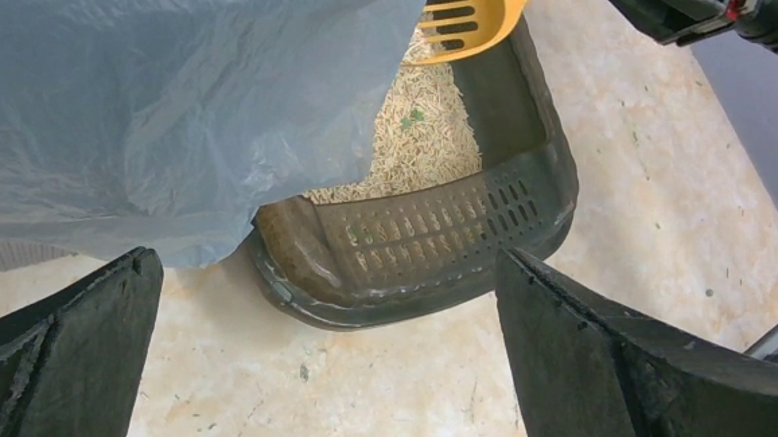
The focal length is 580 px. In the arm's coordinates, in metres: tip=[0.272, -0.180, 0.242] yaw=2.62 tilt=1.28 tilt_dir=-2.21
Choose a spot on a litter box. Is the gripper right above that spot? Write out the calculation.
Litter box: pixel (369, 262)
Spot straight below the gripper: (184, 356)
Gap right in the picture ~ 0.086 m
Gap up in the picture ~ 0.047 m
Picture right, in the arm's axes = (cos(yaw), sin(yaw)) = (cos(2.62), sin(2.62)) = (-0.867, 0.498)
Picture up, in the arm's axes = (-sin(yaw), cos(yaw)) = (-0.498, -0.867)
Move = gap right * picture right + gap up * picture up = 0.086 * (-0.867, 0.498) + 0.047 * (-0.498, -0.867) = (-0.098, 0.002) m
New position = tip + move = (0.272, -0.180) + (-0.098, 0.002) = (0.174, -0.178) m
Distance to move = sqrt((-0.098)**2 + 0.002**2) = 0.098 m
Lined up (within 0.02 m)? 0.098 >= 0.02, so no
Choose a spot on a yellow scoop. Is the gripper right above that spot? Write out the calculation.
Yellow scoop: pixel (473, 12)
Spot straight below the gripper: (184, 356)
Gap right in the picture ~ 0.144 m
Gap up in the picture ~ 0.207 m
Picture right, in the arm's axes = (cos(yaw), sin(yaw)) = (cos(2.62), sin(2.62)) = (-0.867, 0.498)
Picture up, in the arm's axes = (-sin(yaw), cos(yaw)) = (-0.498, -0.867)
Move = gap right * picture right + gap up * picture up = 0.144 * (-0.867, 0.498) + 0.207 * (-0.498, -0.867) = (-0.228, -0.108) m
New position = tip + move = (0.272, -0.180) + (-0.228, -0.108) = (0.044, -0.288) m
Distance to move = sqrt((-0.228)**2 + (-0.108)**2) = 0.252 m
Lined up (within 0.02 m)? 0.252 >= 0.02, so no
